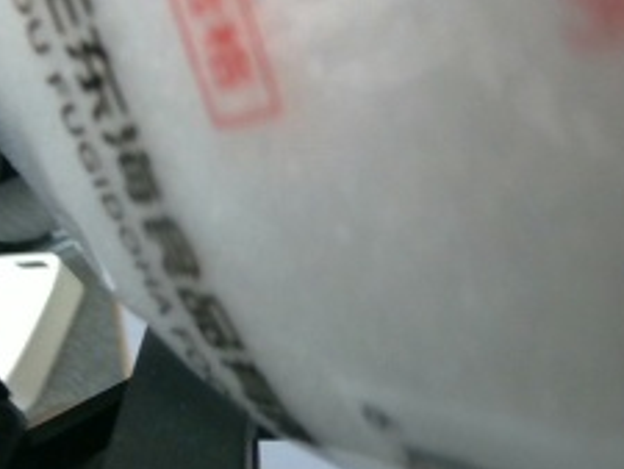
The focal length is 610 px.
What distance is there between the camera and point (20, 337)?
1.113 m

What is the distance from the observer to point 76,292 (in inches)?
48.74

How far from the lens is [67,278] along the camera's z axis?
1.213 metres

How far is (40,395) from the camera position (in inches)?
45.53

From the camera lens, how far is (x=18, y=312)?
1.147 m
